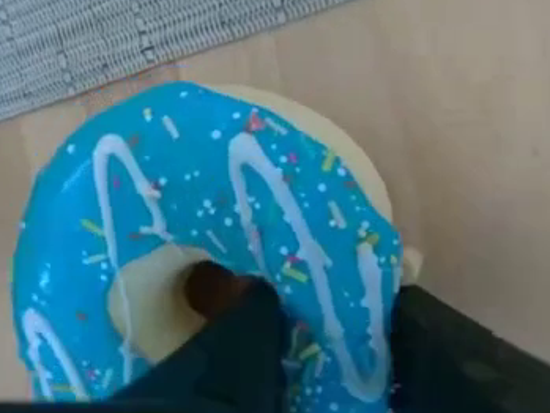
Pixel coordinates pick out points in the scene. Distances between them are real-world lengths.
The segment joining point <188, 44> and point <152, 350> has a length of 6.9 cm.
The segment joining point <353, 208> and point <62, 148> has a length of 5.4 cm.
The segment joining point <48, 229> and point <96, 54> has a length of 5.2 cm.
